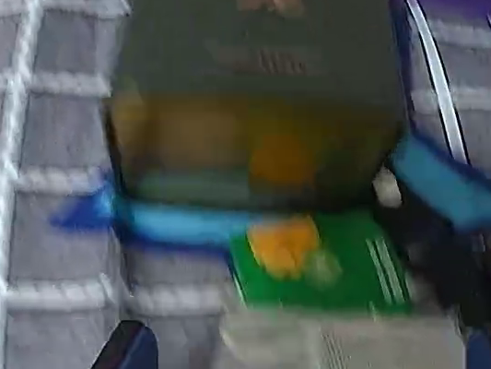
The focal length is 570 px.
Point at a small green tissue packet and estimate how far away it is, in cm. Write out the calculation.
Position in the image: (329, 262)
Edges: (232, 262), (401, 262)
Size in the image = 401 - 232 = 169 px
Real size ≈ 5.5 cm
Distance from the camera = focal length · real size / size in the image = 570 · 5.5 / 169 = 18.6 cm
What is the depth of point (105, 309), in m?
0.16
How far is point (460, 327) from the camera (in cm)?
17.5
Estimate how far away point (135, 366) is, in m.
0.10
